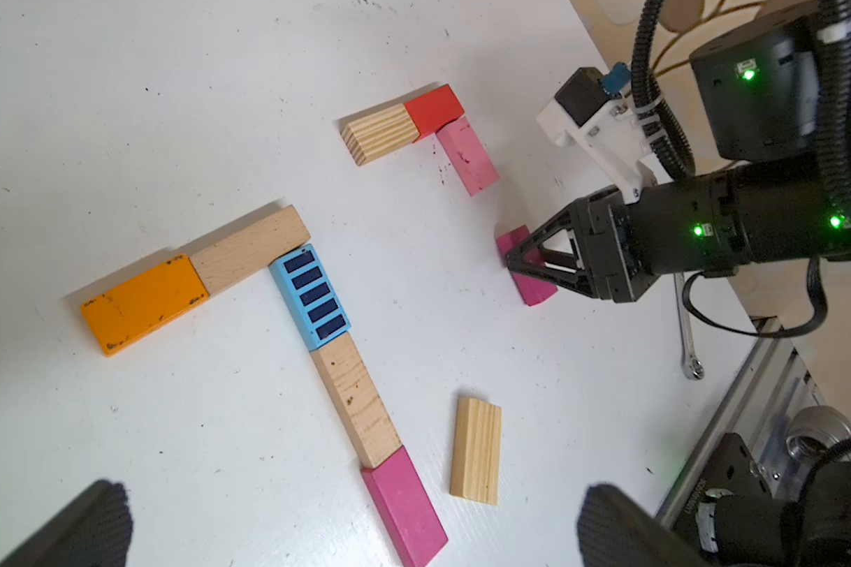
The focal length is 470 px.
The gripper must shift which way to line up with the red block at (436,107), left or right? Right.
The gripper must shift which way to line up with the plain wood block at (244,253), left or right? Left.
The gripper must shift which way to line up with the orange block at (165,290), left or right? Left.
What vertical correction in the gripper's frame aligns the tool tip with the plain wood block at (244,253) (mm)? Down by 45 mm.
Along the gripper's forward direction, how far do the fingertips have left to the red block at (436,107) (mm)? 340 mm.
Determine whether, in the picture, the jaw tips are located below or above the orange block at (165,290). Below.
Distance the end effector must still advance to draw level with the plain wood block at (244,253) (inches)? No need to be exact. 7 in.
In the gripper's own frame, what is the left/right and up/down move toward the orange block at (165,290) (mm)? Left by 104 mm, down by 49 mm.
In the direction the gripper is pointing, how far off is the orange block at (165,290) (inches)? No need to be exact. 6 in.
